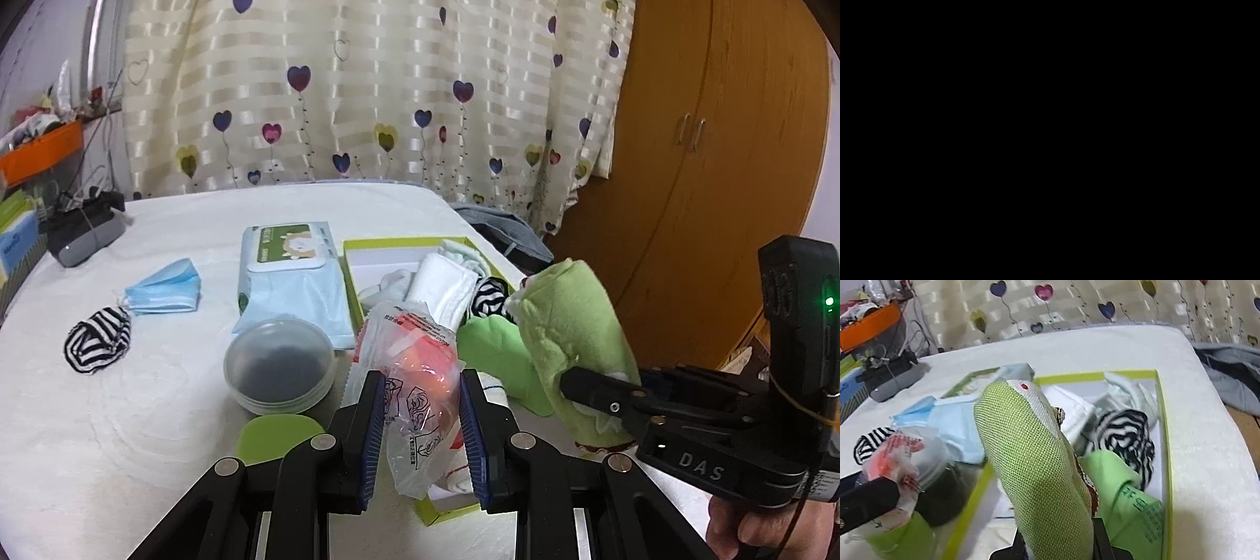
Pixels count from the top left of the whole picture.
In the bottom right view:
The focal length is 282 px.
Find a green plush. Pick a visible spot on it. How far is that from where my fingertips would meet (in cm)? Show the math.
Where the fingertips would meet: pixel (1060, 533), depth ≈ 12.9 cm
Green plush: pixel (1046, 497), depth ≈ 9.1 cm
Forward = object depth - fingertip depth = 9.1 - 12.9 = -3.8 cm
Right of the fingertips ≈ -0.5 cm
Down from the fingertips ≈ -2.3 cm
Straight-line distance = sqrt(forward^2 + right^2 + down^2) = sqrt((-3.8)^2 + (-0.5)^2 + (-2.3)^2) = 4.5 cm
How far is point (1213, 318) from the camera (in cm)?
64.3
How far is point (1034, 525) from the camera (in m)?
0.089
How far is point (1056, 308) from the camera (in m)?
0.707
